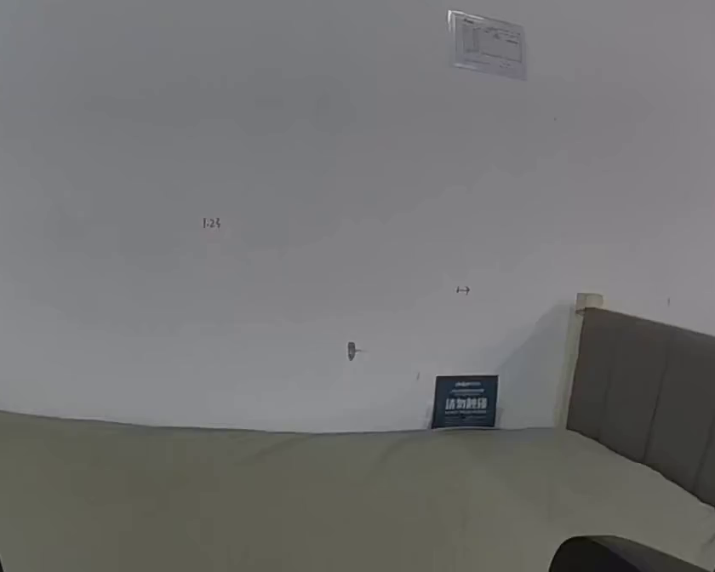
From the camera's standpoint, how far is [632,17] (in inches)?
49.09

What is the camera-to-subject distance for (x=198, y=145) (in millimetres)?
1026

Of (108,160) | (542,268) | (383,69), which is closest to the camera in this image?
(108,160)

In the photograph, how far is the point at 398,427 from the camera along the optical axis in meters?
1.178

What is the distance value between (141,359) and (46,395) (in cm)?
27.3

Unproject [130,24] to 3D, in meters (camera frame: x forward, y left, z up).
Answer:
(0.964, 0.521, 0.639)

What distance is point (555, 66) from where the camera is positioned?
47.21 inches

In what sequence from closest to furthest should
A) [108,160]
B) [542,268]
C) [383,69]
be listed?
[108,160], [383,69], [542,268]

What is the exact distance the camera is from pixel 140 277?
1.019m

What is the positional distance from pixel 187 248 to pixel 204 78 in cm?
40.2

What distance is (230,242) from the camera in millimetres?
1058

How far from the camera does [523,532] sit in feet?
2.196

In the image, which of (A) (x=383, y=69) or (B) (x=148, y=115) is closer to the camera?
(B) (x=148, y=115)

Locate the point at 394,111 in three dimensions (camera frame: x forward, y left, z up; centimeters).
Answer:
(111.6, -9.7, 41.7)

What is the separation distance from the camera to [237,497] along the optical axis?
0.728m

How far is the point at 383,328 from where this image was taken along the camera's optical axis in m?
1.149

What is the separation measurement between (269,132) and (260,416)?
0.666 m

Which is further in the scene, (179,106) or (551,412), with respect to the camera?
(551,412)

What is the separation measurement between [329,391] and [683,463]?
0.792m

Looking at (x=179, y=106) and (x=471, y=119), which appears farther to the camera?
(x=471, y=119)

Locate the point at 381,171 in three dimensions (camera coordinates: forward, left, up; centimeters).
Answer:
(112.0, -6.1, 26.8)

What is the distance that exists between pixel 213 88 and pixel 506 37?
2.545 ft

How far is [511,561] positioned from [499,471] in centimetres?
30.9
